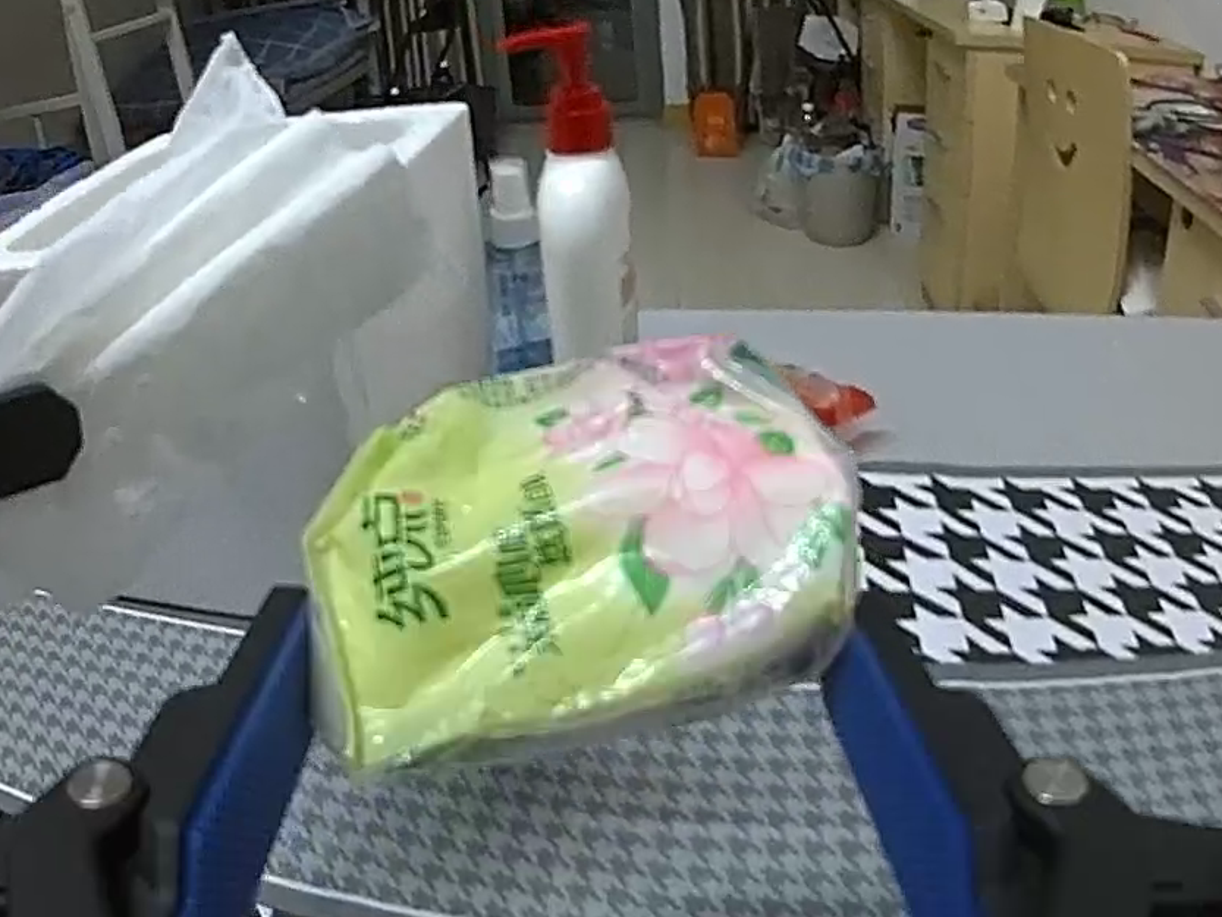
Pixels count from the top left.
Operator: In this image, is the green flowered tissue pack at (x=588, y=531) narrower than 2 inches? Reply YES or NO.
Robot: NO.
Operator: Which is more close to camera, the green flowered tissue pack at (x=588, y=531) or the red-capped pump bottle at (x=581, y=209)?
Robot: The green flowered tissue pack.
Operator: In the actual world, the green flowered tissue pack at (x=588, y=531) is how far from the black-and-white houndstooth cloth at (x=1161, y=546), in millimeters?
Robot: 335 millimeters.
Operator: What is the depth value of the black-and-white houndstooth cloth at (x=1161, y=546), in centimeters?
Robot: 32.3 centimeters.
